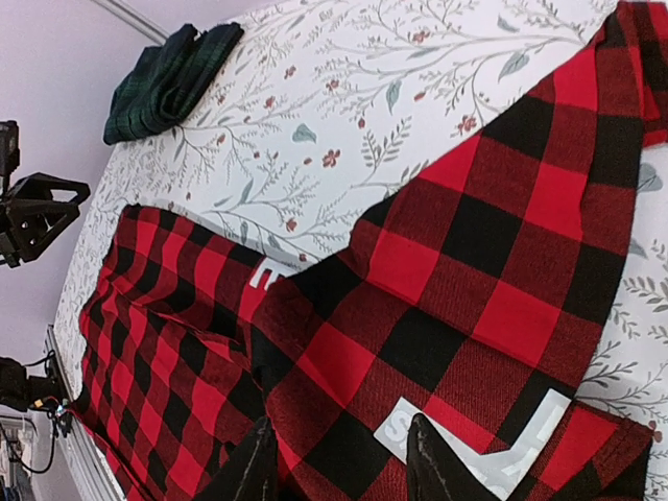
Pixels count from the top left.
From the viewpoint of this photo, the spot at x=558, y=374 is 0.132 metres away.
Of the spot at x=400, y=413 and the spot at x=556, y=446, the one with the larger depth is the spot at x=400, y=413.
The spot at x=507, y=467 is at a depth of 0.126 metres.
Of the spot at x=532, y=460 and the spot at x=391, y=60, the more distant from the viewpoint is the spot at x=391, y=60.
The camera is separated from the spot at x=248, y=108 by 0.363 metres.
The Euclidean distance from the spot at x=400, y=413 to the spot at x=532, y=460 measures 0.072 metres.
